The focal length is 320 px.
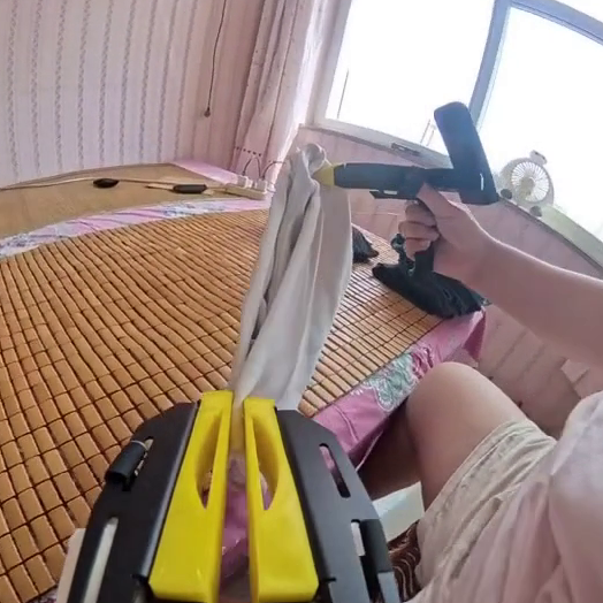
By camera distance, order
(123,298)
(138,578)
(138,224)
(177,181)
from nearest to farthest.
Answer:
1. (138,578)
2. (123,298)
3. (138,224)
4. (177,181)

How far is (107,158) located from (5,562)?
7.207ft

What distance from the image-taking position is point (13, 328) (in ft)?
1.53

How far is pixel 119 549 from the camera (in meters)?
0.05

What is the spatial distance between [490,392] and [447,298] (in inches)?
18.11

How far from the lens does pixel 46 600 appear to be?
160mm

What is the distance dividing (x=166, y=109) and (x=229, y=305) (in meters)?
1.93

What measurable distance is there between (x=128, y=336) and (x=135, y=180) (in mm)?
1295

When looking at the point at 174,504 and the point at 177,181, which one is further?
the point at 177,181

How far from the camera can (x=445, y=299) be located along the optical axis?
90.6cm

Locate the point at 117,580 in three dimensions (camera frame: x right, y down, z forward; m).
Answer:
(-0.036, 0.054, 0.041)

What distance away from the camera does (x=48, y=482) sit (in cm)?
26.6

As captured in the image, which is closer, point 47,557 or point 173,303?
point 47,557

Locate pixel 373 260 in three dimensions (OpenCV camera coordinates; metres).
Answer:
(0.257, -0.150, 1.175)

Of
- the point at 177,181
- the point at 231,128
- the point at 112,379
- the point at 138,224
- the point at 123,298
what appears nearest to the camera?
the point at 112,379

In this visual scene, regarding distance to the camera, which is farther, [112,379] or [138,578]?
[112,379]

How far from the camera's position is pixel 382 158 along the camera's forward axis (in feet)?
6.39

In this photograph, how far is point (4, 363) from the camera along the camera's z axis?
0.40 m

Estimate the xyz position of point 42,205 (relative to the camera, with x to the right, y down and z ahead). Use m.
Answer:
(-1.034, -0.478, 1.074)

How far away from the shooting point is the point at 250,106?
88.17 inches

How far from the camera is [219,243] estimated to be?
3.215 feet

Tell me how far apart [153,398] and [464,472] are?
1.483 feet

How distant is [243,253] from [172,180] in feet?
3.10
